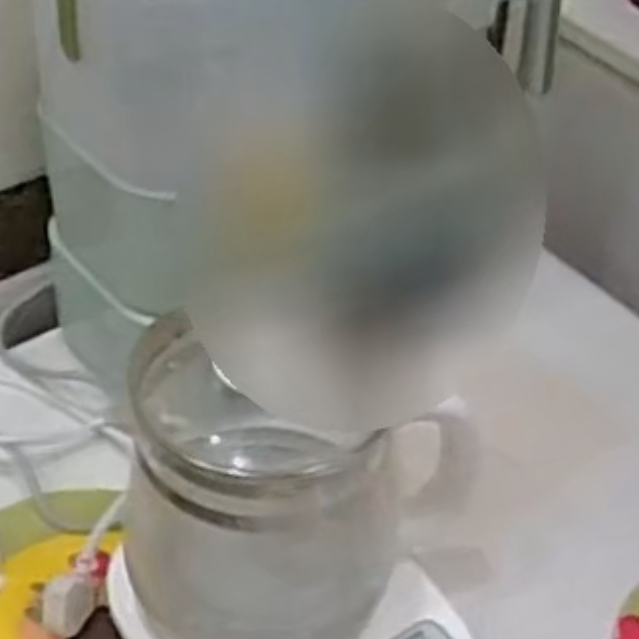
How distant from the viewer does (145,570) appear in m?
0.667

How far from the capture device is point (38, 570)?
73.3 cm

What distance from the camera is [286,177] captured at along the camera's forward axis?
0.772 m

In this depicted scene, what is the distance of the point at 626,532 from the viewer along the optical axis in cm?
100.3

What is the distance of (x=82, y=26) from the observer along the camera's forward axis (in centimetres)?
68.0

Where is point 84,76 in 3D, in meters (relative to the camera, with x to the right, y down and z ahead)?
(-0.134, -0.138, 0.699)

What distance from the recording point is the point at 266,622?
65.3 cm

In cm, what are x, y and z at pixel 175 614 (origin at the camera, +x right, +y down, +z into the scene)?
(-8.1, 16.6, 65.9)

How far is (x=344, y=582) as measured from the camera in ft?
2.168

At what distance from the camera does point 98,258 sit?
0.784 metres

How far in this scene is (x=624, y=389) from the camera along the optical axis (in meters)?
0.988

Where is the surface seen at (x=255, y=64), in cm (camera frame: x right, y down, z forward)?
(-3.9, -15.7, 75.5)
